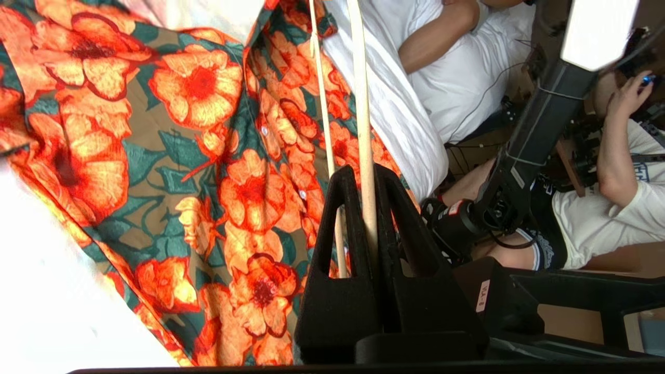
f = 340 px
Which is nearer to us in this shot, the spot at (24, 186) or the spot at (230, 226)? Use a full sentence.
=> For the spot at (24, 186) versus the spot at (230, 226), closer to the camera is the spot at (24, 186).
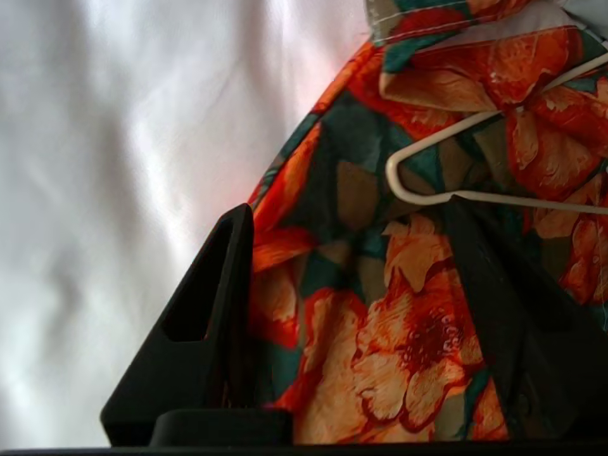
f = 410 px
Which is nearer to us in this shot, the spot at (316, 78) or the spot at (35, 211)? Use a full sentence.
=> For the spot at (316, 78) versus the spot at (35, 211), closer to the camera is the spot at (35, 211).
